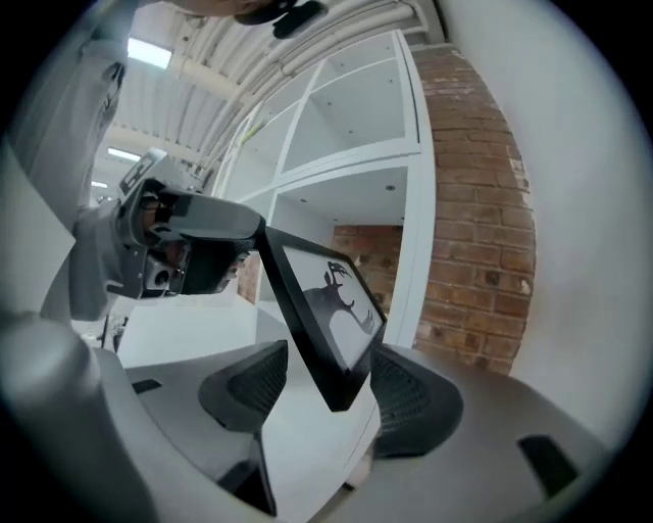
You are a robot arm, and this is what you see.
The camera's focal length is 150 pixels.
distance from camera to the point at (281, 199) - 310 mm
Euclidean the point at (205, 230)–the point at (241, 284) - 1059 mm
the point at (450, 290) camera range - 346 mm
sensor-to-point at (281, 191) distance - 293 mm
